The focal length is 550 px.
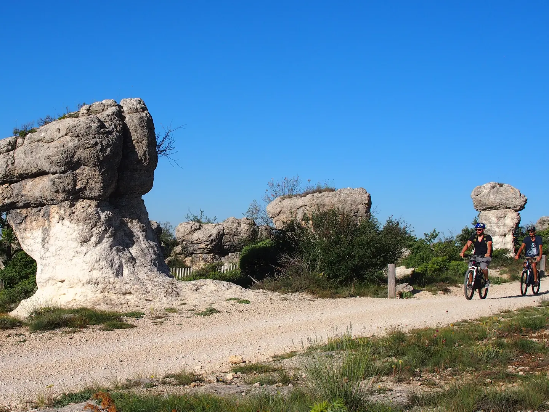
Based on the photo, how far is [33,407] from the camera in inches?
238

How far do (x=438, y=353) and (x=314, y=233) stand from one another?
11491 mm

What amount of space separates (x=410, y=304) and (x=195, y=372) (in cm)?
796

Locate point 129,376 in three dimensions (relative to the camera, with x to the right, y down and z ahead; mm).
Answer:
(-1977, 2326, 7427)

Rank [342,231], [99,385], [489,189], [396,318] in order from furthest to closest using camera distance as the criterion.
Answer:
[489,189]
[342,231]
[396,318]
[99,385]

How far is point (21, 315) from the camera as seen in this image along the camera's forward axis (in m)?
13.0

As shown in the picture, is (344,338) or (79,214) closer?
(344,338)

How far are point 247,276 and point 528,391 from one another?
55.5ft

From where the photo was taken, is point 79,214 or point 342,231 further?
point 342,231

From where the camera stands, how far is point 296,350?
353 inches

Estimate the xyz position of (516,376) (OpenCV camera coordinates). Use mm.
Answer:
(2821, 1992, 6640)

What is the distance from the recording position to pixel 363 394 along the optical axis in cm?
556

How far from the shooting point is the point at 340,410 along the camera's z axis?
4.83 meters

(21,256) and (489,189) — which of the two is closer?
(21,256)

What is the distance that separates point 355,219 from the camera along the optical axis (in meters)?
21.0

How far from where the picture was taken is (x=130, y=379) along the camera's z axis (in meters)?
7.14

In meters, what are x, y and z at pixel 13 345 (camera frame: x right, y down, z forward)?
(-4.62, 2.46, 9.52)

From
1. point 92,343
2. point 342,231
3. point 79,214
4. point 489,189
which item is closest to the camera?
point 92,343

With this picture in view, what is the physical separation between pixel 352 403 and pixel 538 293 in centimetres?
1269

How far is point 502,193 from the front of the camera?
29.4 meters

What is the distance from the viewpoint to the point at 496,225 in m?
29.3

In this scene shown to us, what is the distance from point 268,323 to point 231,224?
1796 cm

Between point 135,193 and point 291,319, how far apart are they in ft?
21.2
